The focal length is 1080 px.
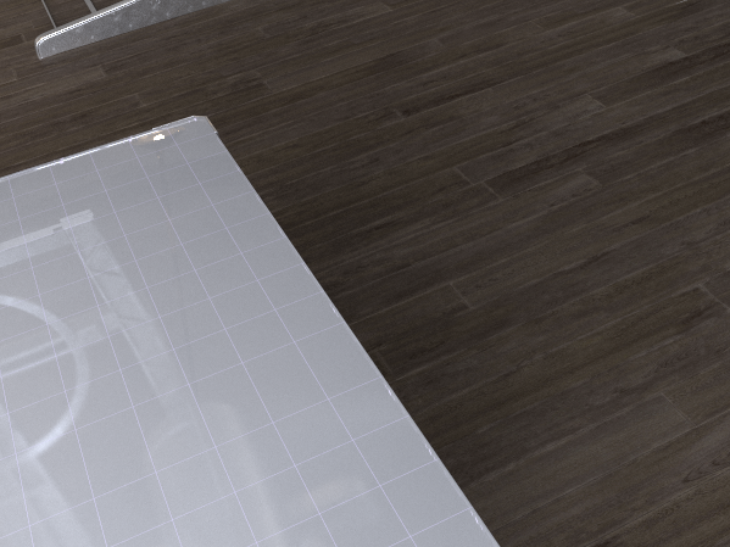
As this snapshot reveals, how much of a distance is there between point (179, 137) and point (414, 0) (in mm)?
2395

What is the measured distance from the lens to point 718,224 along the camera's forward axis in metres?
2.42

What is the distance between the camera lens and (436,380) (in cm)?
219

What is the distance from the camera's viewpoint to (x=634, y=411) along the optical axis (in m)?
2.02

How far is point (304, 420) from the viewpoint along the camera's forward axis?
1046mm

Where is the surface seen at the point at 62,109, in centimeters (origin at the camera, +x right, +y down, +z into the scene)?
(-98, -54, 356)

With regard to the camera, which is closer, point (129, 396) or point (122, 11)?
point (129, 396)

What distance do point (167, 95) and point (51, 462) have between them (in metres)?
2.58

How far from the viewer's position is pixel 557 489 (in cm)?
191

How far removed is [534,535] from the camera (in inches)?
72.7

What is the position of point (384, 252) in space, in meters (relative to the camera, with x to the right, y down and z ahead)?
(0.05, -0.05, 2.58)

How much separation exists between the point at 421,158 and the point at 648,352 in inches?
38.7

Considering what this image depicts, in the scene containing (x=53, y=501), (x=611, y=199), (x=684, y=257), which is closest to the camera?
(x=53, y=501)

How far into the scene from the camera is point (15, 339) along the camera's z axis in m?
1.23

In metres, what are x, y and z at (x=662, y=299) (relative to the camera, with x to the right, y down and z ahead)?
(0.63, 0.06, 2.25)

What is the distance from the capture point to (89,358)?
1180 mm

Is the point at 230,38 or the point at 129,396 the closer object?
the point at 129,396

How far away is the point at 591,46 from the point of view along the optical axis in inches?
128

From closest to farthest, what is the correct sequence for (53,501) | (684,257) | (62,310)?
1. (53,501)
2. (62,310)
3. (684,257)

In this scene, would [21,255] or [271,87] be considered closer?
[21,255]

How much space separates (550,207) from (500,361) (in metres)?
0.55

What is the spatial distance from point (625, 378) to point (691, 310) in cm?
24

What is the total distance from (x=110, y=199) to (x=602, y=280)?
124 centimetres
